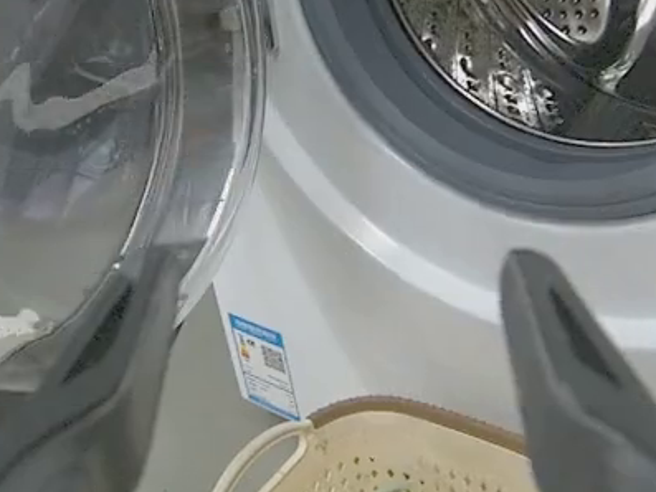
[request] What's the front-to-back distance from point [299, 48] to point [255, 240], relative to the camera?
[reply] It's 10.9 cm farther away.
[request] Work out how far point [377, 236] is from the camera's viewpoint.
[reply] I'd say 60.9 cm.
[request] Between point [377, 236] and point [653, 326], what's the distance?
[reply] roughly 20.5 cm
